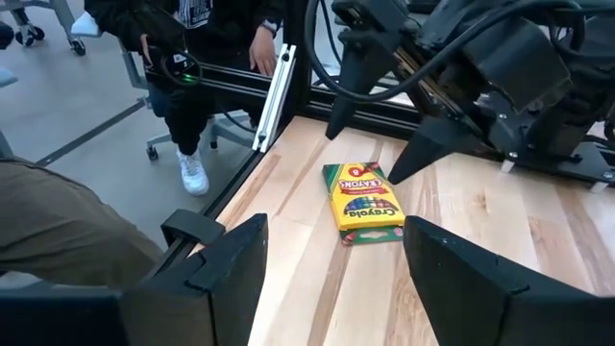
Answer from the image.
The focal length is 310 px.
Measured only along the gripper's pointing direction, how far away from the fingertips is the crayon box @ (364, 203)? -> approximately 21.3 centimeters
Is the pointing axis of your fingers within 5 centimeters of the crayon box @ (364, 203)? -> no
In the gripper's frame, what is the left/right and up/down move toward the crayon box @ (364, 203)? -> 5.1 centimeters to the right; 9.4 centimeters down
